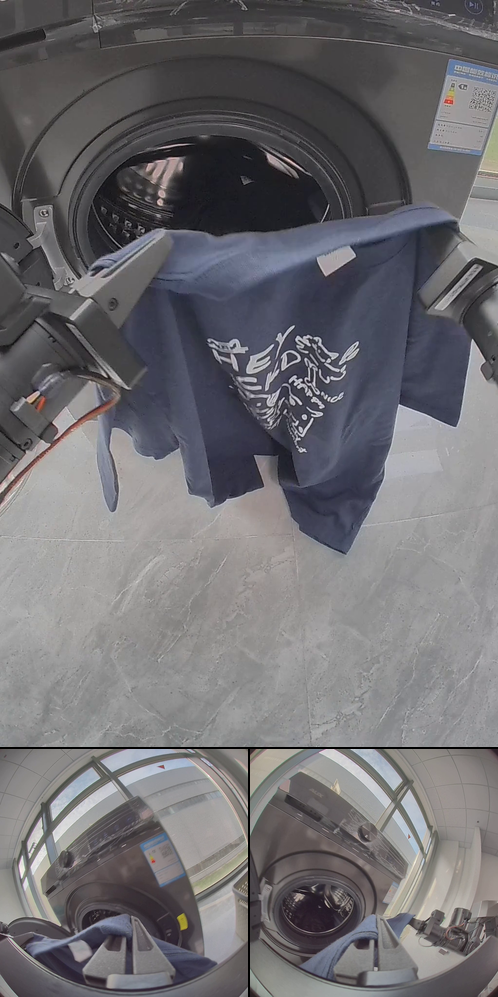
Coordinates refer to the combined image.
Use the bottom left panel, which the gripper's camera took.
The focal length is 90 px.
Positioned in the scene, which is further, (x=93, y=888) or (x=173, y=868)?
(x=93, y=888)

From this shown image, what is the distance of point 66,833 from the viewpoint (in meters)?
1.220

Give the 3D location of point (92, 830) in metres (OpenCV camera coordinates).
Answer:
(-0.087, -0.119, 0.222)

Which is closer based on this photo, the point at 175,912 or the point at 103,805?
the point at 175,912

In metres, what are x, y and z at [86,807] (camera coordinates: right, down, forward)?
(-0.583, -0.989, 1.070)

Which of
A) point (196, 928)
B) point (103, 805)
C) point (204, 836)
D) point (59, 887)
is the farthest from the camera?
point (103, 805)

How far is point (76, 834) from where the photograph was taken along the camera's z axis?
3.787 feet

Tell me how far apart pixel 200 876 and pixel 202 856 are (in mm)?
236

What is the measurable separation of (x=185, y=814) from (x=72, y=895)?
4.215 ft

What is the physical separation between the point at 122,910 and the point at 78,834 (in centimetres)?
132.2

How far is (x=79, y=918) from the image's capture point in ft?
0.986

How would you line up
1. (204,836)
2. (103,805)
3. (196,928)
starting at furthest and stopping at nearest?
(103,805)
(204,836)
(196,928)

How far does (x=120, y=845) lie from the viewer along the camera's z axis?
20.2 centimetres

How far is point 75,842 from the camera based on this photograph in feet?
0.807

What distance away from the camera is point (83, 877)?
0.820 feet

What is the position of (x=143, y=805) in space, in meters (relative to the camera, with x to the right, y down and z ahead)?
(0.045, -0.159, 0.172)

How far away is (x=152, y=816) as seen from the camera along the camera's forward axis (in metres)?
0.167

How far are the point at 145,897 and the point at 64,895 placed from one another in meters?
0.304

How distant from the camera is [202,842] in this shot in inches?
29.88

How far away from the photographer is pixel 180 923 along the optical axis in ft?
0.620

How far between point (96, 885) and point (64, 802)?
6.279 feet

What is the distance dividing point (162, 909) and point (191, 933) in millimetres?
130
